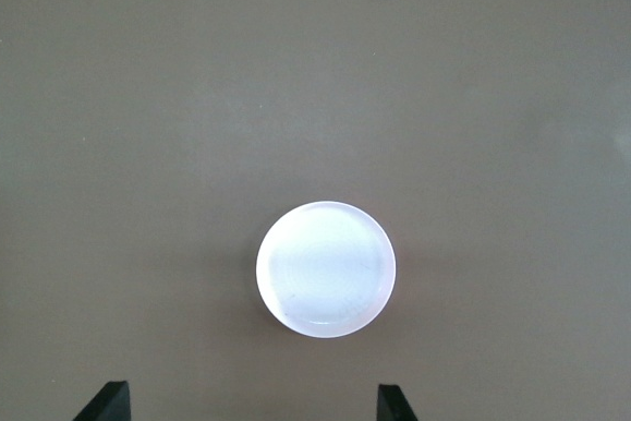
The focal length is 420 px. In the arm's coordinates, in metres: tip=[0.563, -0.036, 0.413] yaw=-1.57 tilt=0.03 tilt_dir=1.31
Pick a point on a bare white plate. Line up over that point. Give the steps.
Bare white plate: at (327, 261)
Going straight down, the gripper lands at: (283, 252)
Gap right in the image: about 0.060 m
Gap up in the image: about -0.013 m
Image right, in the arm's axes = (cos(yaw), sin(yaw)) = (cos(-1.57), sin(-1.57)) = (0.001, -1.000)
Image up, in the arm's axes = (-sin(yaw), cos(yaw)) = (1.000, 0.001)
Move = gap right * image right + gap up * image up = 0.060 * (0.001, -1.000) + (-0.013) * (1.000, 0.001) = (-0.013, -0.060) m
Goal = tip + move = (0.563, -0.036) + (-0.013, -0.060) = (0.550, -0.096) m
Length of the move = sqrt((-0.013)^2 + (-0.060)^2) = 0.061 m
Lined up to begin with (within 0.02 m)? 0.061 >= 0.02, so no
